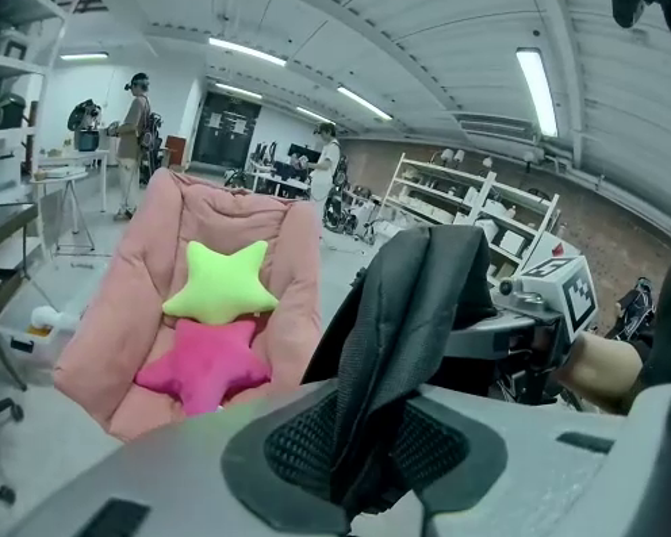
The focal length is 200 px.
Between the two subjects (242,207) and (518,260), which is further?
(518,260)

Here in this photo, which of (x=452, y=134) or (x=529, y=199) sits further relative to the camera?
(x=452, y=134)

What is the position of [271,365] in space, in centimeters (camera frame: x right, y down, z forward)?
(-18.5, 27.1, 53.2)

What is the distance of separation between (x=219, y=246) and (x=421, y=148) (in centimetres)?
451.2

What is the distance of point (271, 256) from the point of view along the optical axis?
0.774 metres

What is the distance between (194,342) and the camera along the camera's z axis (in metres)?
0.518

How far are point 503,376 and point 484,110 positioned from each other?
386.8cm

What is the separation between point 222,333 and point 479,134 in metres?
4.107

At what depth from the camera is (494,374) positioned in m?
0.149

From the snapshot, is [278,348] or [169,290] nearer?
[278,348]

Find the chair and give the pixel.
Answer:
[129, 302]

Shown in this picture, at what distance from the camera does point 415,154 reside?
3.857 metres

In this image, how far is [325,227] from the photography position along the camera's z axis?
4.060 meters

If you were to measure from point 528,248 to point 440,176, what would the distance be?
6.705 ft

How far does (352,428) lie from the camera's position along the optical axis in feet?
0.249

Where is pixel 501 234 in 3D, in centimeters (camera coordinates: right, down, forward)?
(241.3, -53.8, 243.1)

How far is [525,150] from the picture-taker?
206.4cm

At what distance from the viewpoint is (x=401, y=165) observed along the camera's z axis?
3975 millimetres
